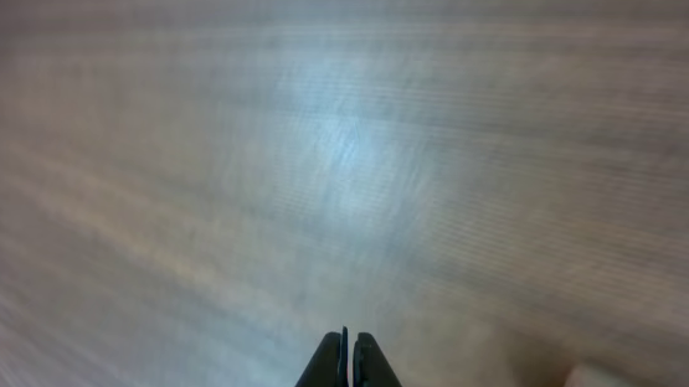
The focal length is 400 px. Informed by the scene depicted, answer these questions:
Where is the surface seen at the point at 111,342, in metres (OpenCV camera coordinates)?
(-0.143, 0.092, 0.244)

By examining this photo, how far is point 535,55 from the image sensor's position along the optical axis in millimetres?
146

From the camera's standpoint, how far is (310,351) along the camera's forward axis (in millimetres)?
179

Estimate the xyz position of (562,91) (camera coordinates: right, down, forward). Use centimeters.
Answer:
(7.7, -3.6, 14.1)

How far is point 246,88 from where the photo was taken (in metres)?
0.209

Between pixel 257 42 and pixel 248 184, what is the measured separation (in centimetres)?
7.3

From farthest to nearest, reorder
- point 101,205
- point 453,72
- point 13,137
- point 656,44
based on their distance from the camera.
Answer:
point 13,137 > point 101,205 > point 453,72 > point 656,44

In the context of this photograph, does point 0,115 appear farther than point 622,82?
Yes

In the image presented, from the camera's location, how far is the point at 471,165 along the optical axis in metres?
0.153

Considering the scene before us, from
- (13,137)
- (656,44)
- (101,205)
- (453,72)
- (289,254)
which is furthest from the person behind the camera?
(13,137)

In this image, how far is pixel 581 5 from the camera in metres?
0.141

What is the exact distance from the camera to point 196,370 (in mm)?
210

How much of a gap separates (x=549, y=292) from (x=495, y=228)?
0.092ft

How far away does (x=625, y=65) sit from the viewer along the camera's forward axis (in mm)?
133

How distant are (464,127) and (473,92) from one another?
0.045ft

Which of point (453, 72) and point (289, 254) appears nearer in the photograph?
point (453, 72)

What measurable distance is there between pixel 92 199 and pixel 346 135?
0.188m

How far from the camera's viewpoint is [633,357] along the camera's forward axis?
0.125 meters

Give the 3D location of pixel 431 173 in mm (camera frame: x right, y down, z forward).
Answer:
(35, -8, 161)

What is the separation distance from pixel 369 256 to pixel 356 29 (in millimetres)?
101

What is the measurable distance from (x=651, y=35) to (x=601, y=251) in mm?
73

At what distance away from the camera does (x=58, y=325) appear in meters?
0.271

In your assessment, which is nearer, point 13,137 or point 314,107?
point 314,107
